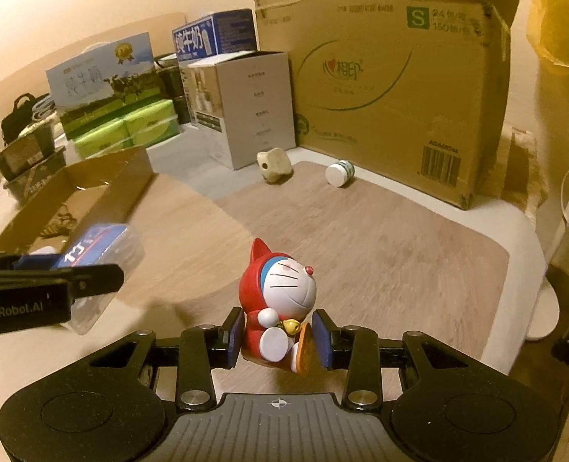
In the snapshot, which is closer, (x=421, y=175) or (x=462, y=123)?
(x=462, y=123)

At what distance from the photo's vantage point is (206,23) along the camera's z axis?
1.414 ft

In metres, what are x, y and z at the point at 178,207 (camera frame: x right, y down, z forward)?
(-0.151, -0.035, 0.389)

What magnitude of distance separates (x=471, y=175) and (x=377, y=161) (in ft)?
0.47

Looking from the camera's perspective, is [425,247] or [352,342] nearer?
[352,342]

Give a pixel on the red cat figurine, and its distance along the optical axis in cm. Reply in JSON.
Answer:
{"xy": [279, 307], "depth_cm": 12.5}

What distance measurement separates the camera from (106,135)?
1.742ft

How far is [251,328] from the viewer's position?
0.398 feet

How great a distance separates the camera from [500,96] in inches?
11.33

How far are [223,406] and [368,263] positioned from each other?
0.24m

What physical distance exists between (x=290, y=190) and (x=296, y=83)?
7.69 inches

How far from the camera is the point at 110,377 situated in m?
0.06

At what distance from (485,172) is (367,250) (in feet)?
0.82

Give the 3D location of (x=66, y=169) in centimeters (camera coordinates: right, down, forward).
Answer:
(-44.6, -13.4, 45.3)

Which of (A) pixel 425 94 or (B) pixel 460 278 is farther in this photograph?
(A) pixel 425 94

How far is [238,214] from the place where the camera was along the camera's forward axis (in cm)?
36.0

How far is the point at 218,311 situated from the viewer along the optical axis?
0.25 m

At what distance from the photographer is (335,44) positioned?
336 millimetres
